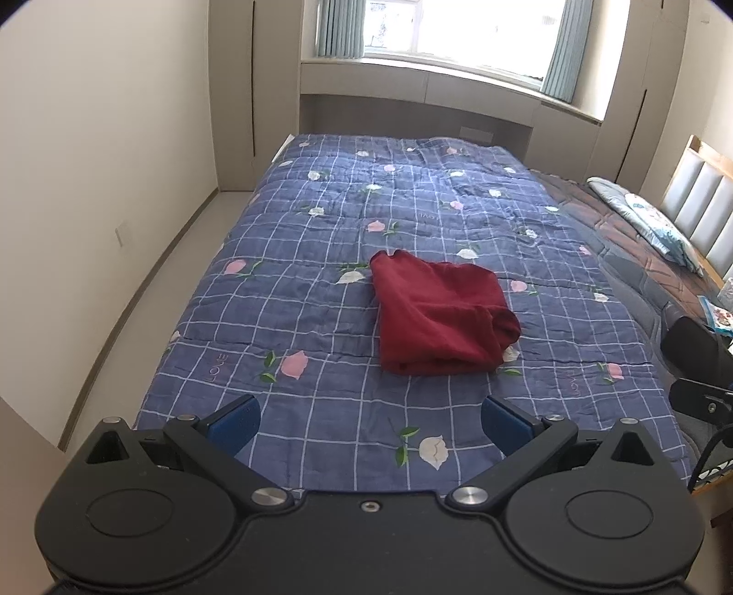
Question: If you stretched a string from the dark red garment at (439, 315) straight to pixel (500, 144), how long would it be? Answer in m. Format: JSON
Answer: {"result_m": 2.052}

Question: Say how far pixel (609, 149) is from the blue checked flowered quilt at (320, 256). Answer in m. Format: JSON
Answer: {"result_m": 2.075}

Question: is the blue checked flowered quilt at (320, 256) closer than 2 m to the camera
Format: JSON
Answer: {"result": true}

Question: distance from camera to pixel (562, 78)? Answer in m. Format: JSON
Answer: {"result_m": 1.661}

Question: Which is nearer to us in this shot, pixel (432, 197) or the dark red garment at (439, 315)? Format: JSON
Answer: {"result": "dark red garment at (439, 315)"}

